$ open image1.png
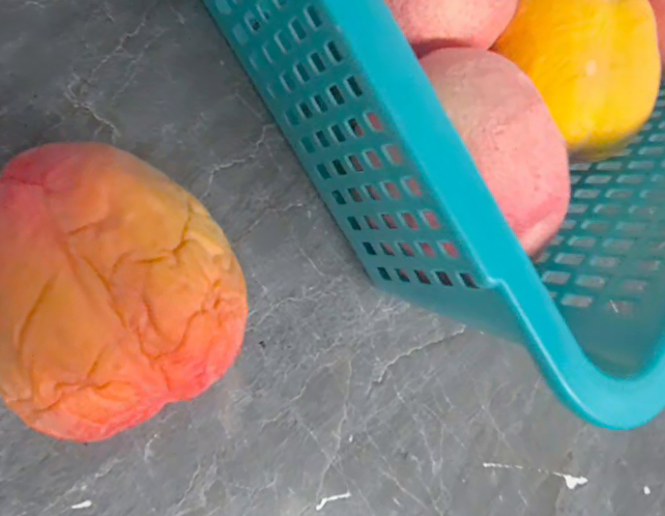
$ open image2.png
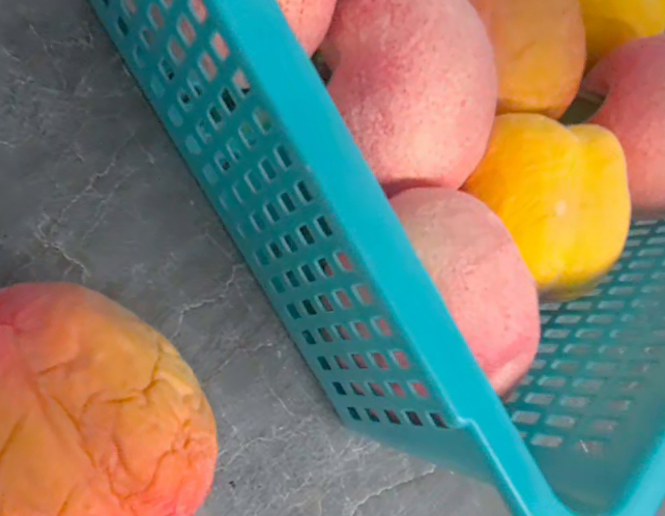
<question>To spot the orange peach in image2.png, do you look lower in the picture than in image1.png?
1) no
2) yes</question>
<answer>2</answer>
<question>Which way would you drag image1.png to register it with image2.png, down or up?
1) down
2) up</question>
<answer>1</answer>
